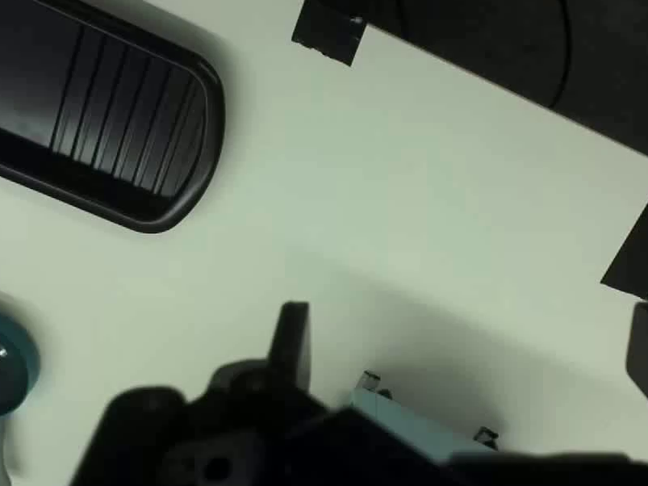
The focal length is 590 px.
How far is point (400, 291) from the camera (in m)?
0.53
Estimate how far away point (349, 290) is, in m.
0.53
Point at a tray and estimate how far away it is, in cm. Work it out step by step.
Pixel: (35, 89)
Edge pixels: (11, 179), (82, 3)
Apparent size = sqrt((82 - 11)**2 + (179 - 3)**2) = 190 px
True size ~ 15.1 cm
Depth = focal length * true size / apparent size = 590 * 15.1 / 190 = 46.9 cm
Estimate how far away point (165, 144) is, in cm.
47.8
